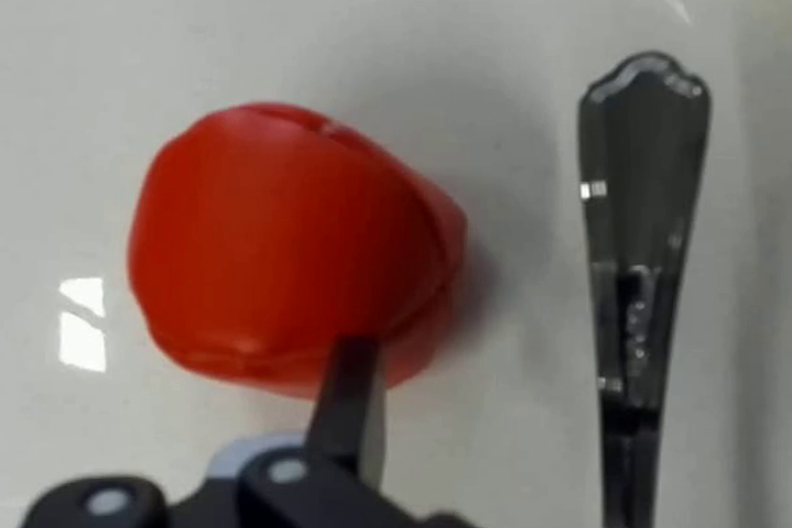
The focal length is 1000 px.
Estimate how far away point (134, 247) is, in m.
0.179
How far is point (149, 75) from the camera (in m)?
0.228
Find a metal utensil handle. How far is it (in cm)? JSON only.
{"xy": [644, 171], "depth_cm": 15.9}
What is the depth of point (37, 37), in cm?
23.4
